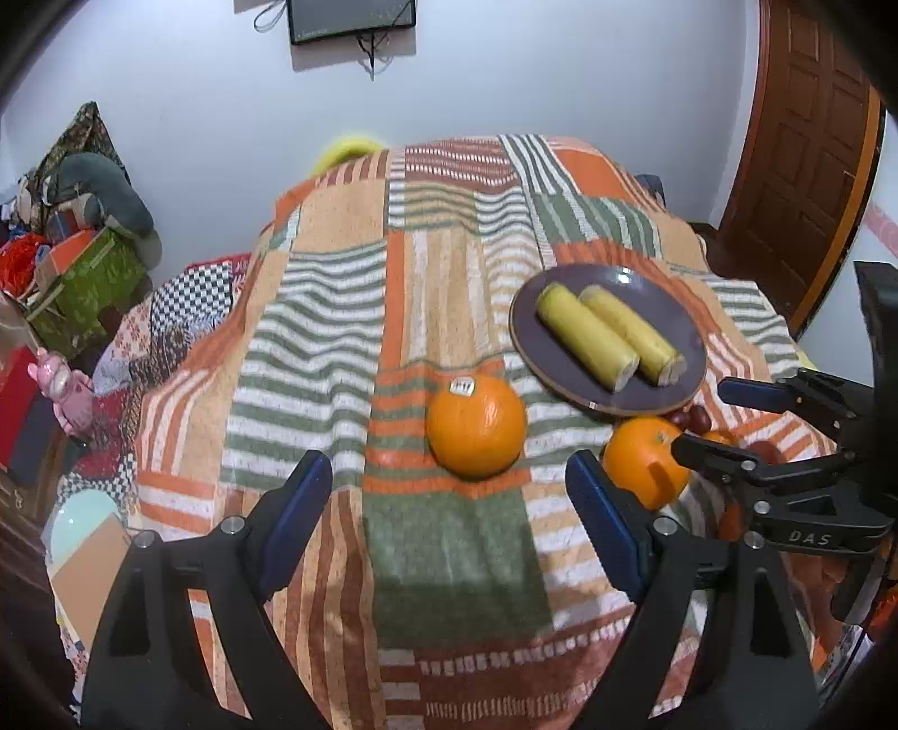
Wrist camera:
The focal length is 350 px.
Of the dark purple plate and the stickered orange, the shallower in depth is the stickered orange.
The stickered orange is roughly 6.8 cm across.
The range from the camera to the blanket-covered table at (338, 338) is 30.4 cm.
